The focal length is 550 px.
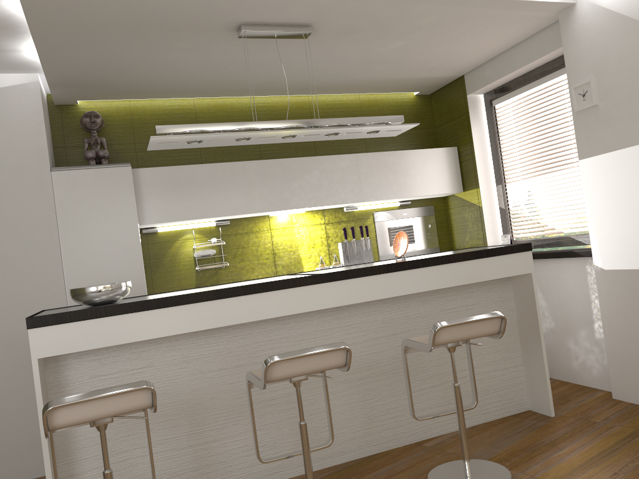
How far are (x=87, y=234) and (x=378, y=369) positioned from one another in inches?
87.9

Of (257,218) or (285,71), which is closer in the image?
(285,71)

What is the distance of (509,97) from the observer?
476 cm

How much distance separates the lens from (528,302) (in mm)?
3652

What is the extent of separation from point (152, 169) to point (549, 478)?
3.32 meters

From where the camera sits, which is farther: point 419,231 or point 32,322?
point 419,231

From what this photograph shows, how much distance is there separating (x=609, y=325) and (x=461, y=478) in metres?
1.65

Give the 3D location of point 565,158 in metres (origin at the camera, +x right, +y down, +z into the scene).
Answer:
(1.91, -0.63, 4.31)

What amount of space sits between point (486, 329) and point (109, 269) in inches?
104

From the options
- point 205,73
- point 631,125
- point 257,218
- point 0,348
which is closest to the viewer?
point 631,125

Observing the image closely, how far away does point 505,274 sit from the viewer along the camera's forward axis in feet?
11.5

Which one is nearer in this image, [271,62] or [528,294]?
[528,294]

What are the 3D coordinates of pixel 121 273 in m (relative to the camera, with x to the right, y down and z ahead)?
(-1.43, 0.24, 3.98)

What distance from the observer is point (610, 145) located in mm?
3552

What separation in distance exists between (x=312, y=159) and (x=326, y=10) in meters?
1.58

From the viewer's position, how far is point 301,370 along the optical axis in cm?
239

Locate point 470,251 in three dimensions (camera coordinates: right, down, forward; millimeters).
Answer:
(933, 75, 3427)

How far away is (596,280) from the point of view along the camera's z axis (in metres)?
3.78

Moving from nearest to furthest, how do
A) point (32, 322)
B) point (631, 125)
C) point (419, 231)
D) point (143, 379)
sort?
point (32, 322) < point (143, 379) < point (631, 125) < point (419, 231)

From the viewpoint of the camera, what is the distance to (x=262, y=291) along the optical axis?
2951 mm

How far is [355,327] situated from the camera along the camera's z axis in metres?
3.35

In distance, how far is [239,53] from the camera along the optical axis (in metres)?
3.77

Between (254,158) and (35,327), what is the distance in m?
2.67
